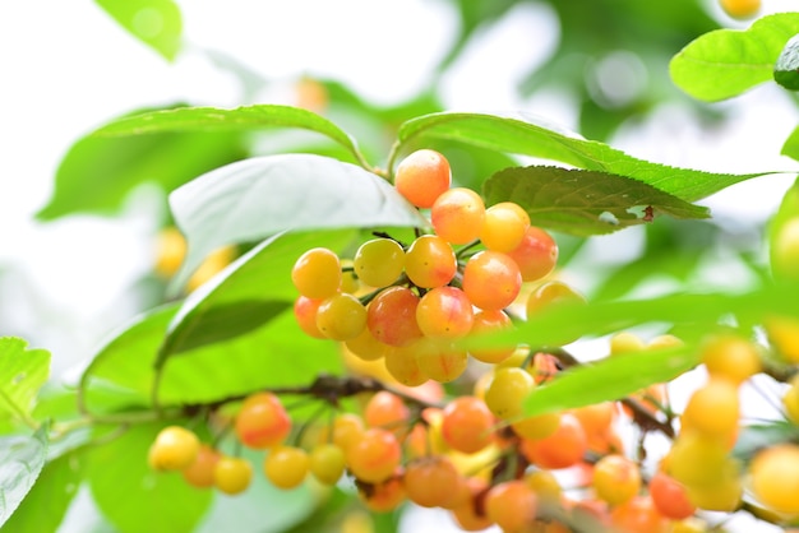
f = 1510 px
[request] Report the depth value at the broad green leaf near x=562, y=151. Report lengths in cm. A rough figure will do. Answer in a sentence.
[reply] The range from the camera to the broad green leaf near x=562, y=151 is 38 centimetres.
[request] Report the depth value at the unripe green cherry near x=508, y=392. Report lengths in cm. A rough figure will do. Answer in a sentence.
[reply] The range from the camera to the unripe green cherry near x=508, y=392 is 38 centimetres.
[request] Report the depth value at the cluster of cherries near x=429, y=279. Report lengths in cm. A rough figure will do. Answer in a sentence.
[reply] The range from the camera to the cluster of cherries near x=429, y=279 is 35 centimetres.
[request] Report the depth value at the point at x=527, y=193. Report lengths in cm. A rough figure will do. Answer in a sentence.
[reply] The range from the camera to the point at x=527, y=193 is 38 centimetres.
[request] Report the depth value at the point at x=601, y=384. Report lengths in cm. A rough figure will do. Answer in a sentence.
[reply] The range from the camera to the point at x=601, y=384 is 31 centimetres.
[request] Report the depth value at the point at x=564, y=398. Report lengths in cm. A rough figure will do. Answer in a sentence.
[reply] The range from the camera to the point at x=564, y=398 is 31 centimetres.
